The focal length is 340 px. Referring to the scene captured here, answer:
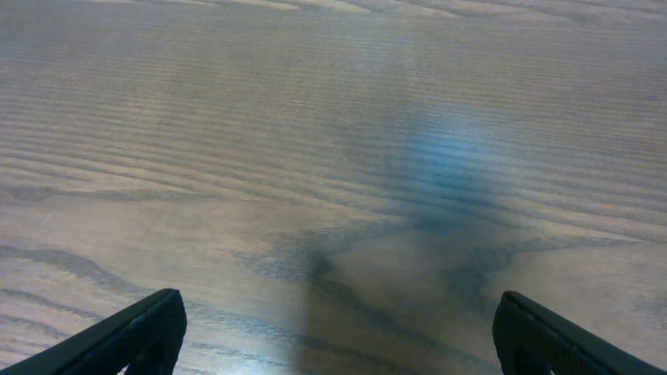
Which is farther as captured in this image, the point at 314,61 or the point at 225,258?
the point at 314,61

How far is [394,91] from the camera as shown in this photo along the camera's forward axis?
0.24 meters

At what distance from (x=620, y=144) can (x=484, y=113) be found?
8.6 cm

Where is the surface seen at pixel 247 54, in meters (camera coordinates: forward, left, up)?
(0.268, 0.071, 0.106)

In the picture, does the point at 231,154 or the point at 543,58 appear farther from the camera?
the point at 543,58

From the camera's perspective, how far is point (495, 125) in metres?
0.23

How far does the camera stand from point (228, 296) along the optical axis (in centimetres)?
18.9

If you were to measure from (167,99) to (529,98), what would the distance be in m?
0.26

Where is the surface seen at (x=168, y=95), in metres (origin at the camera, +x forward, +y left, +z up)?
(0.254, 0.127, 0.070)

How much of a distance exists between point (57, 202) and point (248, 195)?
128mm

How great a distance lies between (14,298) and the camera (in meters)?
0.20

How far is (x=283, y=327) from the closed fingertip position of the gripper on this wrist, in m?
0.10

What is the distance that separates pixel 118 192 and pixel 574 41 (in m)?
0.35

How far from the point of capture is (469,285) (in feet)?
0.60

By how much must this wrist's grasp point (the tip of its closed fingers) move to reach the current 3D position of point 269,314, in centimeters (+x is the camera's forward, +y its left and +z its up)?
(8.8, 3.5, -3.5)

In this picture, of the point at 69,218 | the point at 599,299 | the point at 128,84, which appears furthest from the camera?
the point at 128,84

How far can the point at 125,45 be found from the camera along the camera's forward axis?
0.28m

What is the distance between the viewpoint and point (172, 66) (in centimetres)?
26.7

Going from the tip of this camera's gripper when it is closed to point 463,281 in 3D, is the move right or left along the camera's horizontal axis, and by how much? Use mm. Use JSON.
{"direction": "right", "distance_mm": 70}

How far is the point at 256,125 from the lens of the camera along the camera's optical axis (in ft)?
0.78

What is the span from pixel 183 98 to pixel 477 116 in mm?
212

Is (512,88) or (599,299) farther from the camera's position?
(512,88)

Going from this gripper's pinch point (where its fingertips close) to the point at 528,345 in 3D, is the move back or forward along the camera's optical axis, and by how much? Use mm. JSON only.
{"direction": "back", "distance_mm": 17}

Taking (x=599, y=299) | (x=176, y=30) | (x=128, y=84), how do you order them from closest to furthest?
(x=599, y=299)
(x=128, y=84)
(x=176, y=30)

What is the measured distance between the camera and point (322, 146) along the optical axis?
0.23 metres

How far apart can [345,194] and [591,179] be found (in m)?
0.15

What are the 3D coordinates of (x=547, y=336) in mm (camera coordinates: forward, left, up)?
(71, -45, -32)
